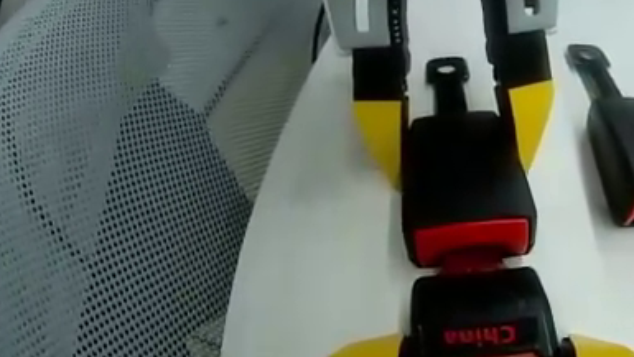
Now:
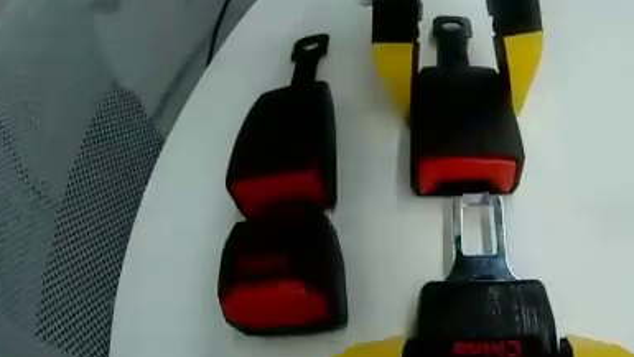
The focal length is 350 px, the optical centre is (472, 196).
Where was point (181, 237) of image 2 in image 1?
[325, 287]
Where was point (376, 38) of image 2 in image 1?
moved
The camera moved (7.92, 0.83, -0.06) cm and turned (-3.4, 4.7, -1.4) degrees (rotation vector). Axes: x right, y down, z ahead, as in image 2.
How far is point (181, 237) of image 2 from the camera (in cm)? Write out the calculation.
In image 1: (325, 287)
Lens distortion: too large to triangulate
Estimated depth ≈ 14.0 cm
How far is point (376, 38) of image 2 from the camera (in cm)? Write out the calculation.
In image 1: it moved, so can't triangulate
Estimated depth ≈ 15.0 cm
